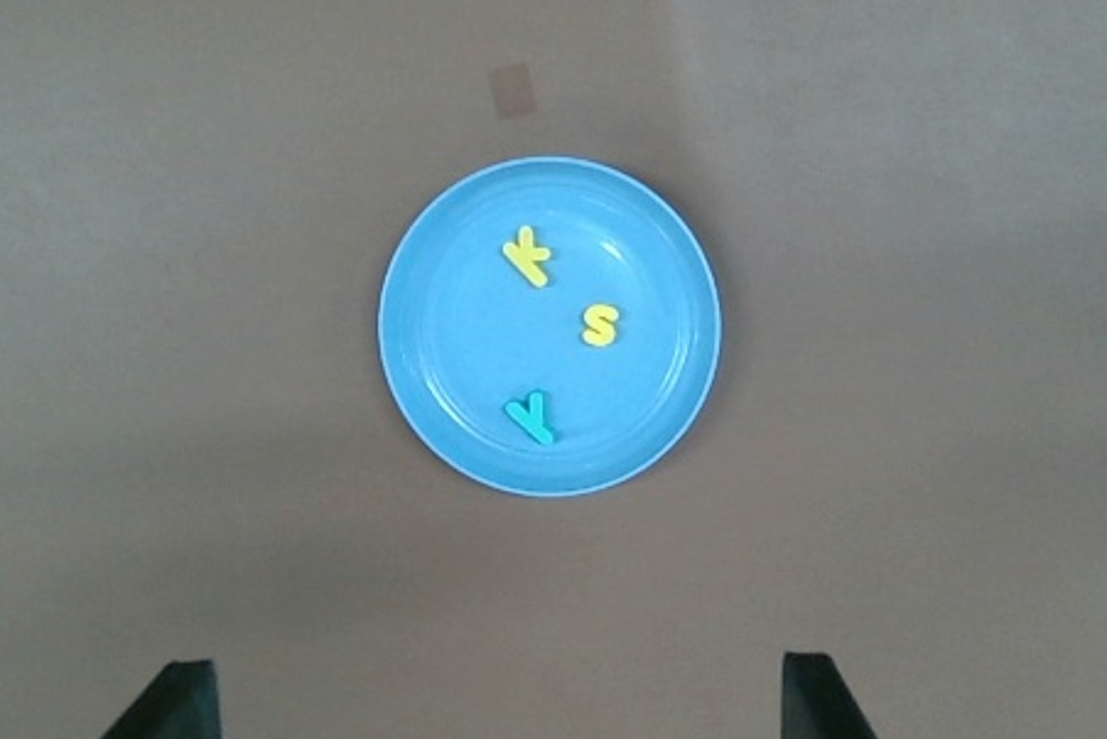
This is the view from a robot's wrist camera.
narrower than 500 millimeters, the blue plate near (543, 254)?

Yes

